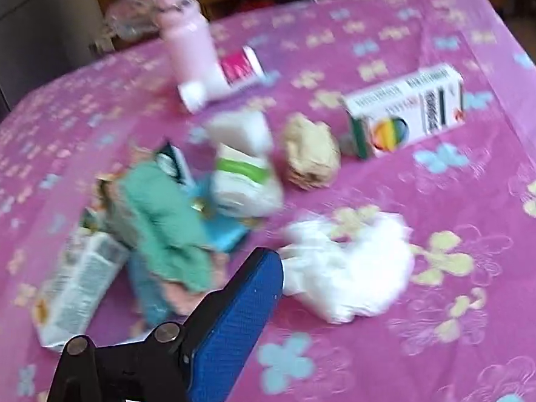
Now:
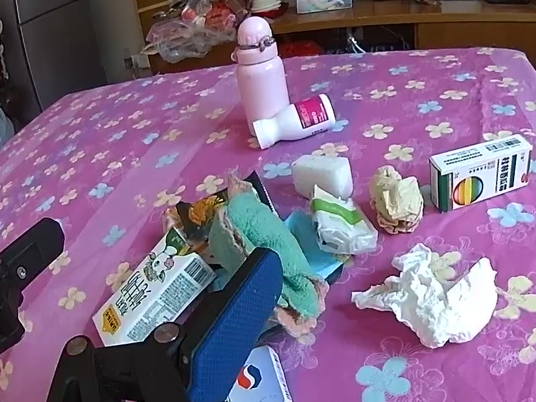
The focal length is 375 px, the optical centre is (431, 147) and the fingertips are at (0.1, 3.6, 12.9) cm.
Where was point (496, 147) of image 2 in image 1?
[420, 82]
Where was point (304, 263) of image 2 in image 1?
[199, 231]
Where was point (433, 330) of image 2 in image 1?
[333, 303]
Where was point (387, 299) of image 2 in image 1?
[289, 266]
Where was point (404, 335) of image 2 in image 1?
[308, 307]
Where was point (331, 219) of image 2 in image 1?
[231, 180]
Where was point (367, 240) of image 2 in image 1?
[270, 199]
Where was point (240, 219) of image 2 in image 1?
[134, 190]
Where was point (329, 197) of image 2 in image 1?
[240, 156]
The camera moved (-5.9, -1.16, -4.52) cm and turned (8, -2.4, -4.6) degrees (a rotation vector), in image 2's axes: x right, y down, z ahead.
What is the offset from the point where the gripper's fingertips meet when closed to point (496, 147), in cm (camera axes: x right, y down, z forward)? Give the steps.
Same point in image 1: (420, 82)
Lens distortion: small
Without the rotation = (420, 82) rotated by (-8, 2.4, 4.6) degrees = (439, 135)
Disparity in x = 439 - 496 = -57 px
Pixels from centre = 439 - 431 = 8 px
Depth = (focal length * move right - pixels from centre * move ahead) / disparity = (375 * (-5.9) - 8 * (-4.52)) / (-57) = (-2212.5 - (-36.16)) / (-57) = -2176.34 / (-57) = 38.2 cm
Right of the camera = (x - centre x) * depth / focal length = (496 - 431) * 38.2 / 375 = 6.6 cm
Down from the camera = (y - centre y) * depth / focal length = (147 - 147) * 38.2 / 375 = 0.0 cm
From the fingertips = (right, down, depth) - fingertips = (6.6, 0.0, 38.2) - (0.1, 3.6, 12.9) = (6.5, -3.6, 25.3) cm
Between the fingers? no
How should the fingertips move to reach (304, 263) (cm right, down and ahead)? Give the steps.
Same point in image 1: (199, 231)
Lens distortion: too large to triangulate
Depth by eye: about 25.0 cm
Right of the camera: about -9.2 cm
Down from the camera: about 8.3 cm
From the fingertips = (right, down, depth) - fingertips = (-9.2, 8.3, 25.0) - (0.1, 3.6, 12.9) = (-9.3, 4.7, 12.1) cm
Between the fingers? no
